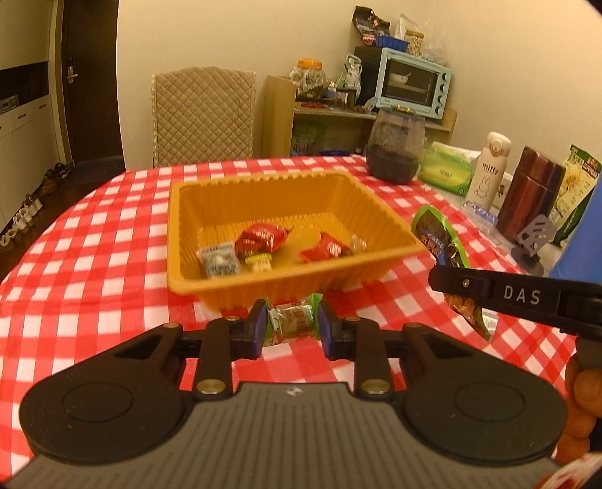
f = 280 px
The camera's distance to the point at (x=142, y=85) comes out to 1.044 m.
From the lens, the point at (x=310, y=372) is about 0.235 m away.
Going straight from the point at (x=310, y=372) to the point at (x=142, y=85) covers 1.375 m.
The front-to-back separation from the point at (x=366, y=265) back to the point at (x=126, y=105) is 0.773 m.
